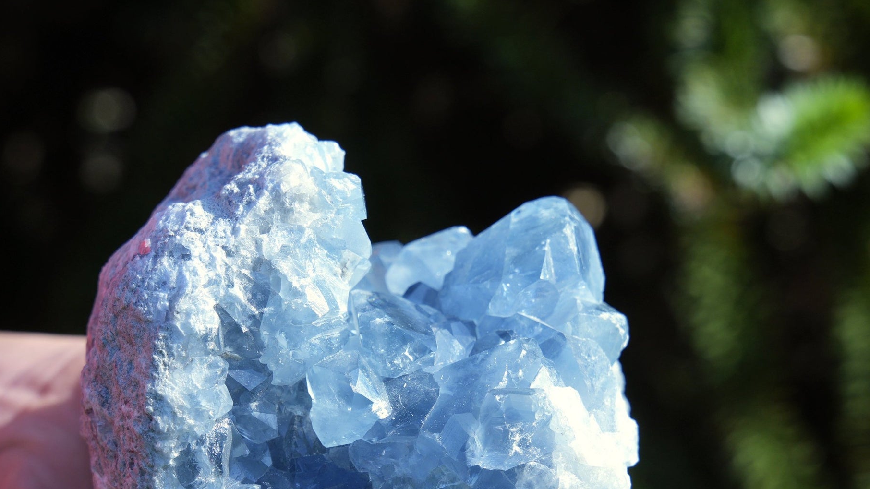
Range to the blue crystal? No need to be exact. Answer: 33 cm
